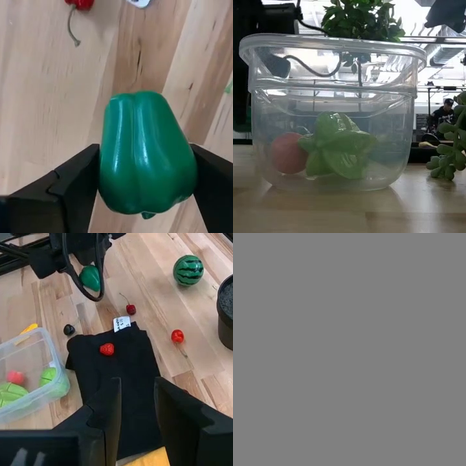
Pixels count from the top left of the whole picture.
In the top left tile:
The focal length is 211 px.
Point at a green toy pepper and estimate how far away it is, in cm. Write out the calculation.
Location: (145, 129)
Endpoints: (99, 155), (193, 155)
Span in pixels = 193 − 99 = 94 px
Actual span ≈ 4.0 cm
Distance from the camera = focal length × actual span ÷ span in pixels = 211 × 4.0 ÷ 94 = 9.0 cm
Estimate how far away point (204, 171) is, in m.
0.09
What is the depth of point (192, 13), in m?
0.14
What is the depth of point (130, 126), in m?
0.09
